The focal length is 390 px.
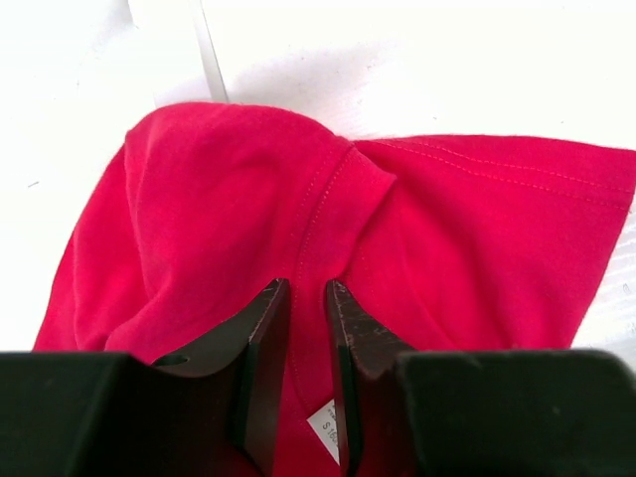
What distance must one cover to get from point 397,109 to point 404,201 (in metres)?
0.05

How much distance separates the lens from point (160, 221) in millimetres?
143

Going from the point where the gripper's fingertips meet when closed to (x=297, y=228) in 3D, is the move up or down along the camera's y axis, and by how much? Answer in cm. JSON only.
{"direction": "up", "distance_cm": 2.2}

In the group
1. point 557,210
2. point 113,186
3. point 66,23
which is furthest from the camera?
point 66,23

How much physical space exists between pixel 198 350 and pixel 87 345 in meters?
0.14

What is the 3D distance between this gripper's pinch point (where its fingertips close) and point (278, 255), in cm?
1.6

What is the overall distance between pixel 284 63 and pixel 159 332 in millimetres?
136

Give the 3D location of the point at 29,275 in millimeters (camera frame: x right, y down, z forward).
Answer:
(-182, 20, 240)

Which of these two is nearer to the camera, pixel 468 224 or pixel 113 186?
pixel 468 224

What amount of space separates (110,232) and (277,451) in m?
0.13

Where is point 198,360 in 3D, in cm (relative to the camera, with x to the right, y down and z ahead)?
(-2.3, 2.2, 7.3)

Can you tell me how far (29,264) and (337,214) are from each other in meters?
0.21

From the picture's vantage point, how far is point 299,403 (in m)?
0.16

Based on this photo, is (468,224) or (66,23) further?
(66,23)

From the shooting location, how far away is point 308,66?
18.5cm

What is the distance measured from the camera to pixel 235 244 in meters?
0.14

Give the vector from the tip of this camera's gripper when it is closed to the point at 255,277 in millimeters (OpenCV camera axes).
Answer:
(-19, -3, 1)

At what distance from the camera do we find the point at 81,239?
197mm

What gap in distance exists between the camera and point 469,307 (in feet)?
0.51

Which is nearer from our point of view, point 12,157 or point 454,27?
point 454,27

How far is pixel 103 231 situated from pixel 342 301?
0.14 meters

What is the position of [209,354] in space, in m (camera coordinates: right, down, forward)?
(-0.022, 0.022, 0.077)

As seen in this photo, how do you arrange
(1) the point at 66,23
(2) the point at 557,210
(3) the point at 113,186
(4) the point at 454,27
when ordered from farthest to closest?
(1) the point at 66,23 → (3) the point at 113,186 → (4) the point at 454,27 → (2) the point at 557,210

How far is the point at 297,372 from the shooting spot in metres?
0.16

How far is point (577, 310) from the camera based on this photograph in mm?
142

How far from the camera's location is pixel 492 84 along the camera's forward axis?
0.16 metres

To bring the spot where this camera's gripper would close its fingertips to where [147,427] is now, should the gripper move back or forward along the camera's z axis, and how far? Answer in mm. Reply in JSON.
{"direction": "back", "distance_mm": 109}
